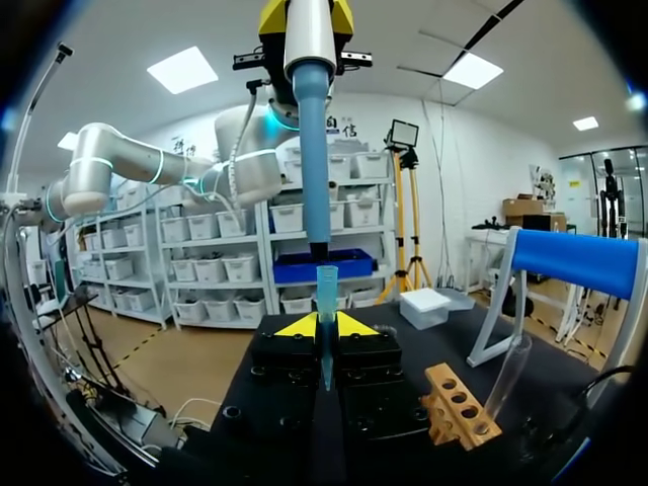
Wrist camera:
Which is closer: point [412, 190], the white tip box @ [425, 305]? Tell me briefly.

Looks like the white tip box @ [425, 305].

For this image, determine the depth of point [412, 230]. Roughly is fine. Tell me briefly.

I'd estimate 2.4 metres.

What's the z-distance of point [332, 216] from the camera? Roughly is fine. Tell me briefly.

Around 1.7 metres.

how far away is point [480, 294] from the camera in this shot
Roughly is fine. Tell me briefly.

About 2.1 metres from the camera.

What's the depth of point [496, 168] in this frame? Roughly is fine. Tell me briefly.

It's roughly 2.4 metres from the lens.

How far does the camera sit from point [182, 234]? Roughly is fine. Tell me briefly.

It's roughly 1.7 metres from the lens.

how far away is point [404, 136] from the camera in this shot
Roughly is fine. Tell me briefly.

It's 1.6 metres away.

